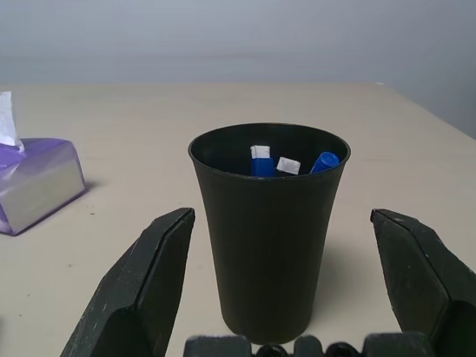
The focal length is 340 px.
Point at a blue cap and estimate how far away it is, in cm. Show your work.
Location: (327, 160)
Edge pixels: (314, 164), (337, 157)
Apparent size = √((337 - 314)² + (164 - 157)²) = 24 px
Real size ≈ 1.1 cm
Depth = focal length × real size / apparent size = 340 × 1.1 / 24 = 15.6 cm
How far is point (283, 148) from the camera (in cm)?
21.4
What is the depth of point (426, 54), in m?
1.326
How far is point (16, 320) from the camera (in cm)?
22.2
